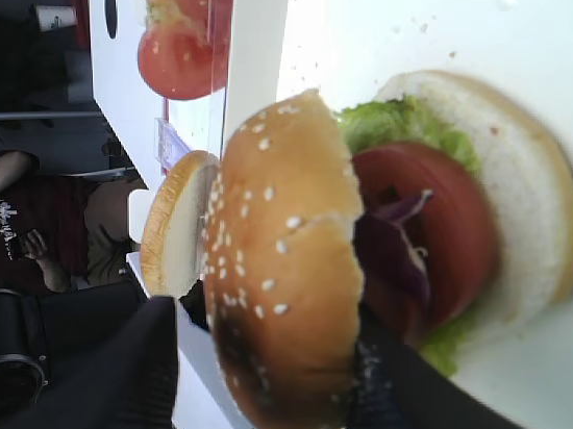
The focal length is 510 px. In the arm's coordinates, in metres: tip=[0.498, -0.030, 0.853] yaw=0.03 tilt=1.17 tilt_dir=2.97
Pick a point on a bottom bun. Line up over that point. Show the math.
Bottom bun: pixel (536, 201)
Going straight down, the gripper lands at: (495, 290)
Error right in the picture ~ 0.019 m
Error up in the picture ~ 0.031 m
Picture right, in the arm's axes = (cos(yaw), sin(yaw)) = (cos(0.03), sin(0.03)) = (1.000, 0.030)
Picture up, in the arm's axes = (-sin(yaw), cos(yaw)) = (-0.030, 1.000)
Move = error right * picture right + error up * picture up = 0.019 * (1.000, 0.030) + 0.031 * (-0.030, 1.000) = (0.018, 0.032) m
New position = tip + move = (0.498, -0.030) + (0.018, 0.032) = (0.516, 0.002) m
Distance to move = sqrt(0.018**2 + 0.032**2) = 0.037 m
Lined up before the move (within 0.02 m)? 0.037 >= 0.02, so no
